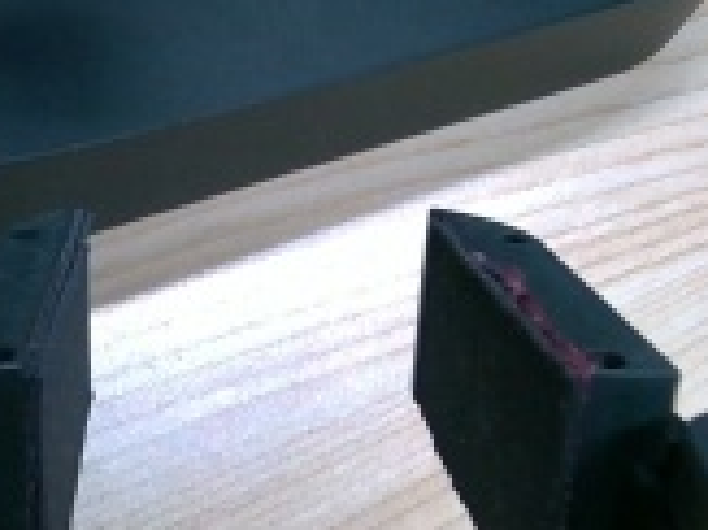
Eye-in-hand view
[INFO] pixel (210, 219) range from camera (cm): 17.8
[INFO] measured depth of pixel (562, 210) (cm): 21.0
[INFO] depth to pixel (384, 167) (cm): 20.0
